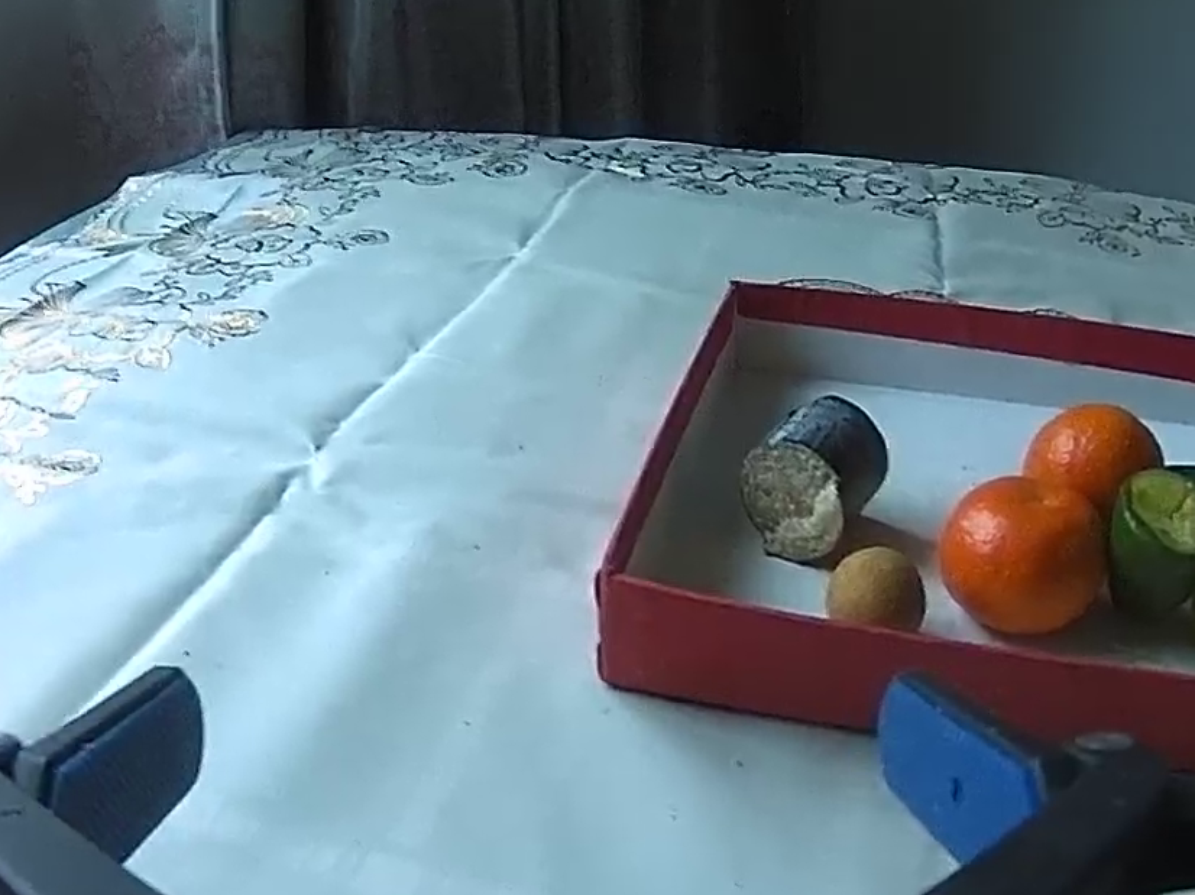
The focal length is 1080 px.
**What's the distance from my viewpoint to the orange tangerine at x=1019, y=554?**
about 24.7 cm

